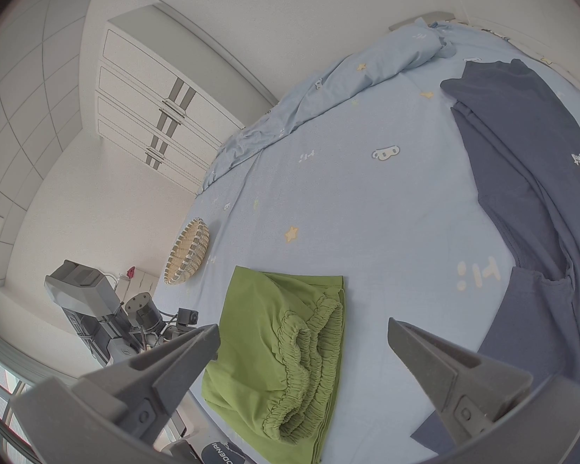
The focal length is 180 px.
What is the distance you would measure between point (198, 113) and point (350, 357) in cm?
173.6

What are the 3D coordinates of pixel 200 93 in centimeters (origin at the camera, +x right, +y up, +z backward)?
(-66.5, 101.7, -108.1)

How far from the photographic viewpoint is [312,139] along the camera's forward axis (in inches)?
19.87

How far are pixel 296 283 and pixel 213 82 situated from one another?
1609 mm

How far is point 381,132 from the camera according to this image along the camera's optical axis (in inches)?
12.88

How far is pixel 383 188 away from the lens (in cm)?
26.6

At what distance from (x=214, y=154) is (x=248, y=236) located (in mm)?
1547

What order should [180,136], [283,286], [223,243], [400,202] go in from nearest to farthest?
1. [400,202]
2. [283,286]
3. [223,243]
4. [180,136]

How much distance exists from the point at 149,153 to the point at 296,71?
187.1 centimetres

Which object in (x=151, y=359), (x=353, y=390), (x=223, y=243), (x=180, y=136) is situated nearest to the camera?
(x=151, y=359)

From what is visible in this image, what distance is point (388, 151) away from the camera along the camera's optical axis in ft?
0.959

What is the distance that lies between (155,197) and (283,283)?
292.1 centimetres

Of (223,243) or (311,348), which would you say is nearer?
(311,348)

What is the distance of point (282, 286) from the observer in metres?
0.281

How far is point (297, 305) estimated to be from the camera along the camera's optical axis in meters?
0.235

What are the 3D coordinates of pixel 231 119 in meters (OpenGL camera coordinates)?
(-0.469, 0.881, -1.276)

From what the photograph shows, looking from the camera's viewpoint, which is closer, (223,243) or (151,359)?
(151,359)

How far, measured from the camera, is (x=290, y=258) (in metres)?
0.332

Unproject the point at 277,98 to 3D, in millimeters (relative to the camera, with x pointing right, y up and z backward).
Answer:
(-125, 1259, -1498)

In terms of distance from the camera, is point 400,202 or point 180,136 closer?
point 400,202

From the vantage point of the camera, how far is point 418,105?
0.287 meters

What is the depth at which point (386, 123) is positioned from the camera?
0.329 metres

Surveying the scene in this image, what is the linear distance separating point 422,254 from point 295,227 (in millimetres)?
237
